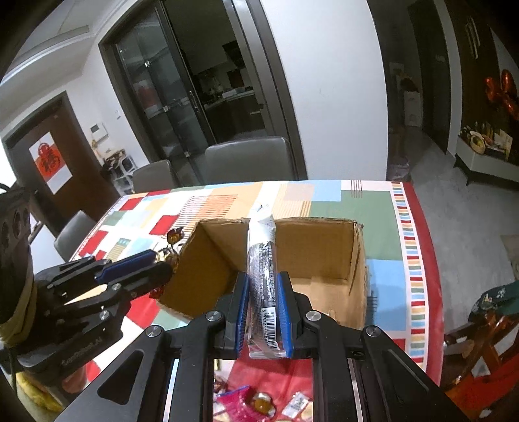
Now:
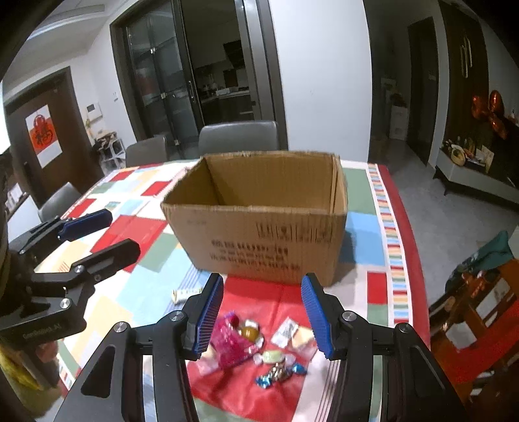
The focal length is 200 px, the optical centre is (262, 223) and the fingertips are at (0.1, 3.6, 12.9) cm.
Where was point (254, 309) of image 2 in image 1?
[267, 381]
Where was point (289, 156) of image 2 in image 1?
[301, 224]
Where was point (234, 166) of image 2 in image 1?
[236, 231]
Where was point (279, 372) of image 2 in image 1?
out of view
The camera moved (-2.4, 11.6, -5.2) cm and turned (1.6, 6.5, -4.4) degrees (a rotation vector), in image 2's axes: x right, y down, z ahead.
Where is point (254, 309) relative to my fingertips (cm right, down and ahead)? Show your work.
Match in image 1: (267, 381)
Lens distortion: too large to triangulate
Depth ≈ 27.6 cm
Right of the camera ≈ -1.2 cm
Down from the camera ≈ 12.6 cm
From the fingertips = (right, down, depth) − fingertips = (-1.2, 12.6, 27.6) − (0.1, 3.6, 12.9) = (-1.3, 9.0, 14.7) cm
Would closing now pinch that exact spot? no
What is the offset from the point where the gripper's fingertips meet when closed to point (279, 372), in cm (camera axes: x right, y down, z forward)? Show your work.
Match in image 1: out of view, so can't triangulate
Depth ≈ 19.0 cm
Right of the camera ≈ 2.1 cm
Down from the camera ≈ 17.8 cm
From the fingertips = (right, down, depth) − fingertips = (2.1, 17.8, 19.0) − (0.1, 3.6, 12.9) = (2.0, 14.2, 6.1) cm
Would closing now pinch that exact spot? no
